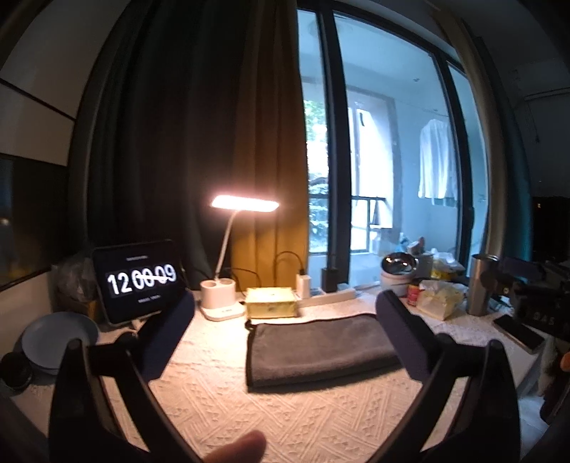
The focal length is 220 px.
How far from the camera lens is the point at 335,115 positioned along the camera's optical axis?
718mm

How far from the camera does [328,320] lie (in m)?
0.46

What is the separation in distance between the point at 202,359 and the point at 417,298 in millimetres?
522

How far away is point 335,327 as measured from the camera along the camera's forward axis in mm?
434

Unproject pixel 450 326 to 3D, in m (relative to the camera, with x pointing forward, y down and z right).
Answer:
(0.357, 0.223, 0.389)

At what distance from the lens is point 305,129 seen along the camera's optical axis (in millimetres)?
551

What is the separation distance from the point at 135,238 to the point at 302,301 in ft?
1.68

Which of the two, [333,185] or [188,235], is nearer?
[188,235]

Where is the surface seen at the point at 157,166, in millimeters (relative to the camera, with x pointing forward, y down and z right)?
(514, -176, -346)

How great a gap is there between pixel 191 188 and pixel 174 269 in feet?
0.73

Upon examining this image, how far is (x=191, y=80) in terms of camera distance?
18.75 inches

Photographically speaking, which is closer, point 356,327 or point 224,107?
point 356,327

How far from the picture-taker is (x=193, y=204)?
547mm

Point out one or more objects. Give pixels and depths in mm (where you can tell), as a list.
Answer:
- grey plate (57, 338)
- lit desk lamp (222, 302): 512 mm
- grey towel (317, 347): 359 mm
- phone (518, 333)
- tablet clock (139, 281): 427 mm
- white textured table cover (249, 409): 215 mm

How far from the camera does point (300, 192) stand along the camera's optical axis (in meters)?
0.59

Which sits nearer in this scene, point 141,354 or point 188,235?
point 141,354

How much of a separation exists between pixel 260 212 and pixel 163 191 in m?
0.28

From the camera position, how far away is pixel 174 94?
1.581 feet
